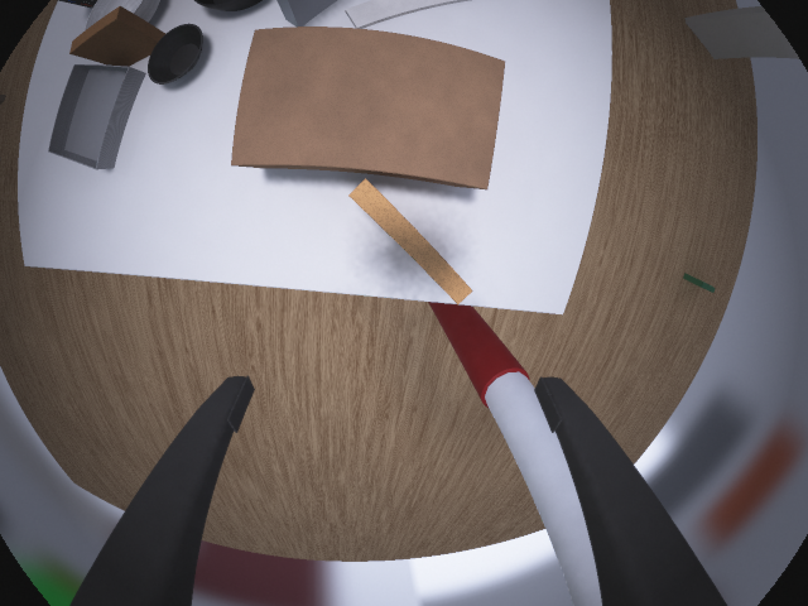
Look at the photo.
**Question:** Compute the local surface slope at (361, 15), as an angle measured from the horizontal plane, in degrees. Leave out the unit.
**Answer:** 0

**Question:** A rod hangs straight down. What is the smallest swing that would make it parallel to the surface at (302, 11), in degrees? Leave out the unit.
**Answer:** 0

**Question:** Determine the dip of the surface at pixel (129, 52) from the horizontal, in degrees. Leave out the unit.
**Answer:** 90

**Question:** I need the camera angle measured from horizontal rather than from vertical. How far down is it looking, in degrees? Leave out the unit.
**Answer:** 65

